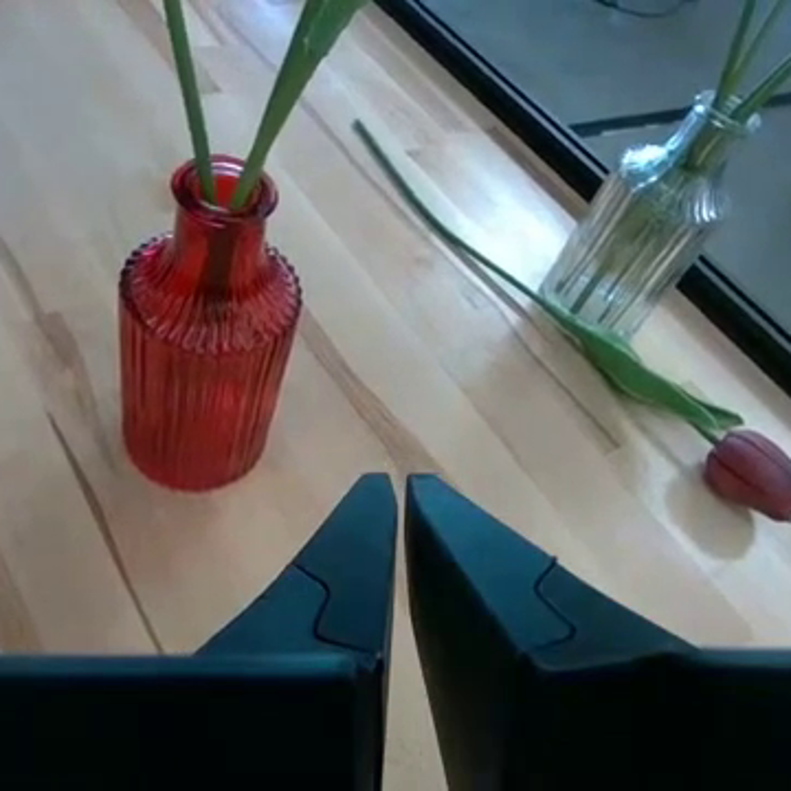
Do you know how wide the red ribbed vase is? Tell me briefly. The true width of the red ribbed vase is 56 mm.
